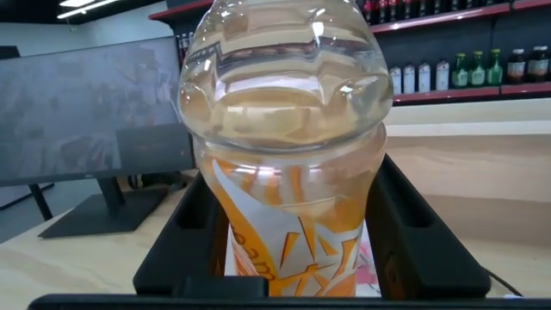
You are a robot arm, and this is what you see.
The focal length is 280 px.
Looking at point (114,207) and point (455,146), the camera sits closer to point (455,146).
Taking depth into account, point (114,207) and point (153,89) are 306 mm apart.
The photo places point (533,188) at a depth of 486 mm.
From where the picture was taken, point (153,89) is about 595 mm away.
From the look of it, point (88,270) is 492 mm from the camera.
The distance between the camera and point (87,81) comes out to 606 mm.
